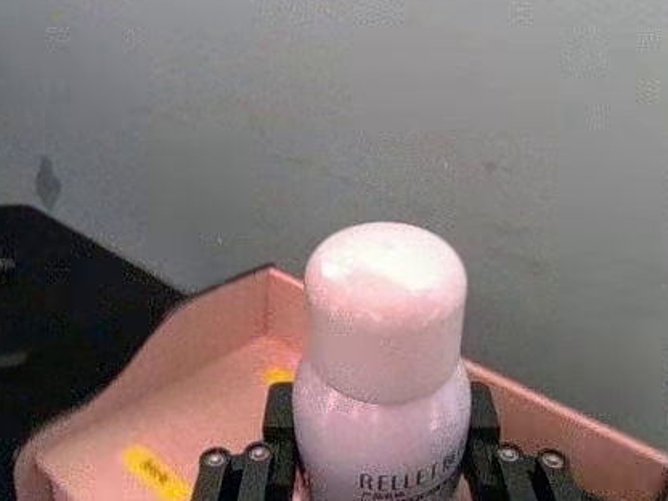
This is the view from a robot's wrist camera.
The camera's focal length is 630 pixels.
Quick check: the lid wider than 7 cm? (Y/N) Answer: N
